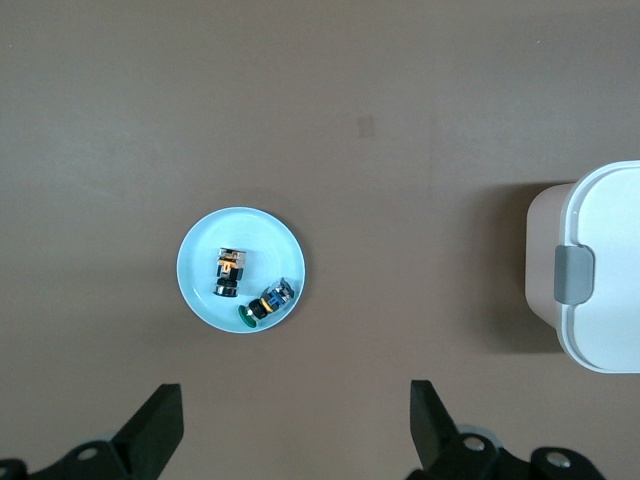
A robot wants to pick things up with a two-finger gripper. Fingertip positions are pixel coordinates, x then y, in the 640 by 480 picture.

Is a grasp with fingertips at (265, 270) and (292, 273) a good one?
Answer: No

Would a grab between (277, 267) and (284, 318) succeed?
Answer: No

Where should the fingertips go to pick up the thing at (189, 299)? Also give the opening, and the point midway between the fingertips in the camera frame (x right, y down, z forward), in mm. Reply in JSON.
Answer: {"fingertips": [[256, 287], [287, 322]], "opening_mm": 69, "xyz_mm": [-75, 89, 571]}

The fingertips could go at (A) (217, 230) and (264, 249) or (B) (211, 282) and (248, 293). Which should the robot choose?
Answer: B

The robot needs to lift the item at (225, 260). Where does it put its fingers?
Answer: [[215, 267], [250, 272]]

